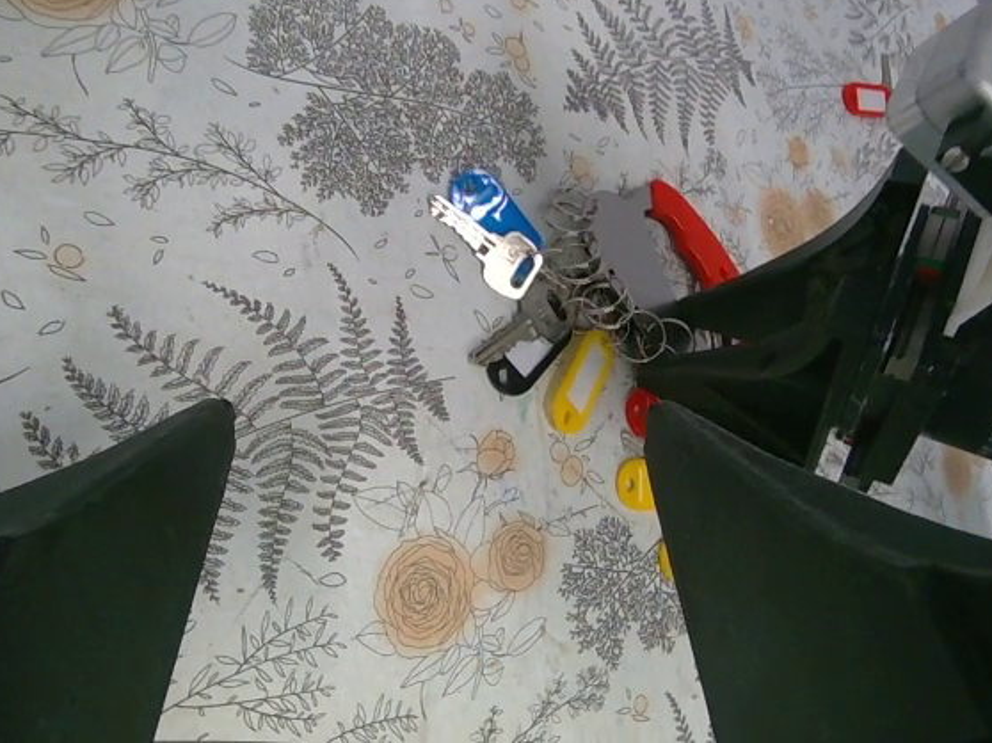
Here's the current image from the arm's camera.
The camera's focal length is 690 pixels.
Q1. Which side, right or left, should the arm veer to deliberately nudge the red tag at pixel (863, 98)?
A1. right

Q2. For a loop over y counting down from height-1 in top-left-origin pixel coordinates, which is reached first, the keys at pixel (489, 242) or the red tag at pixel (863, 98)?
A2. the keys

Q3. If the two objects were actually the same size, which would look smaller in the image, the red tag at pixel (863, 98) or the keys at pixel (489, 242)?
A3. the red tag

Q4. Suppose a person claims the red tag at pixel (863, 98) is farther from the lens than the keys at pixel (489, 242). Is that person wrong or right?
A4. right

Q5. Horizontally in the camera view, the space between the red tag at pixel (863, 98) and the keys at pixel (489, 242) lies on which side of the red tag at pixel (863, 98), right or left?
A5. left

